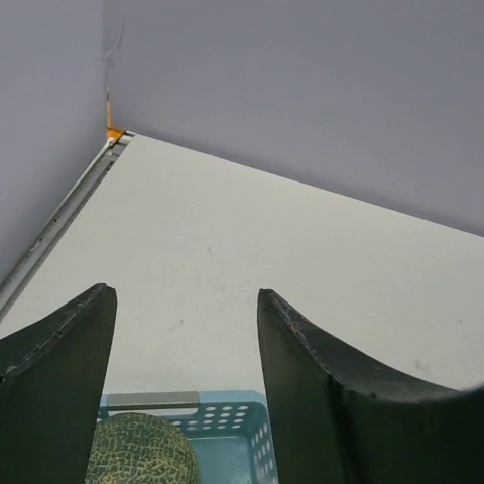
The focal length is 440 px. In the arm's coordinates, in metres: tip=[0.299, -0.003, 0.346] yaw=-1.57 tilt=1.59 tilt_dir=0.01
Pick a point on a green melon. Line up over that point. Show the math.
Green melon: at (143, 454)
Where the gripper would land: (159, 465)
Offset right in the image: about -0.013 m
Offset up in the image: about 0.007 m
Image right, in the arm's axes = (cos(yaw), sin(yaw)) = (cos(-1.57), sin(-1.57)) = (0.001, -1.000)
Image up, in the arm's axes = (-sin(yaw), cos(yaw)) = (1.000, 0.001)
Move = offset right * image right + offset up * image up = -0.013 * (0.001, -1.000) + 0.007 * (1.000, 0.001) = (0.007, 0.013) m
New position = tip + move = (0.299, -0.003) + (0.007, 0.013) = (0.306, 0.010) m
Length of the move = sqrt(0.007^2 + 0.013^2) = 0.015 m
Lined up to begin with (within 0.02 m)? 0.015 < 0.02, so yes
